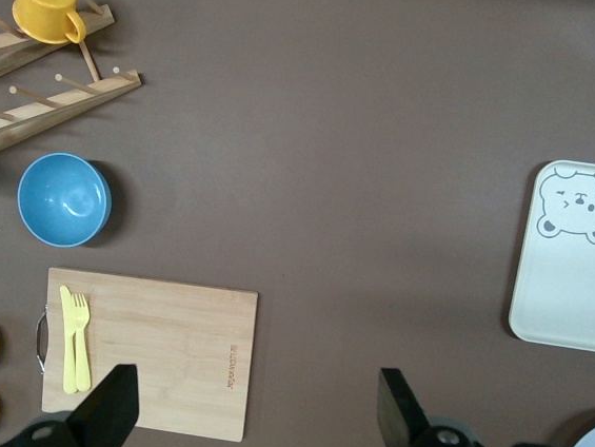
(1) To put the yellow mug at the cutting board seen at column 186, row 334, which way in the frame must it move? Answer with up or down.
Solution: down
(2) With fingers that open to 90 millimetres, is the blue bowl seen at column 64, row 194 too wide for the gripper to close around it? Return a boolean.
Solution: true
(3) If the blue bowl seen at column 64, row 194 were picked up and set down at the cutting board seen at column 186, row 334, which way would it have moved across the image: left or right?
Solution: right
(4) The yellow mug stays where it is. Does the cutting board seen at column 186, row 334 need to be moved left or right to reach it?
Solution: left
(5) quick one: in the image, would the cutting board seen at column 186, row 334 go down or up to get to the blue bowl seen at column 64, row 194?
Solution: up
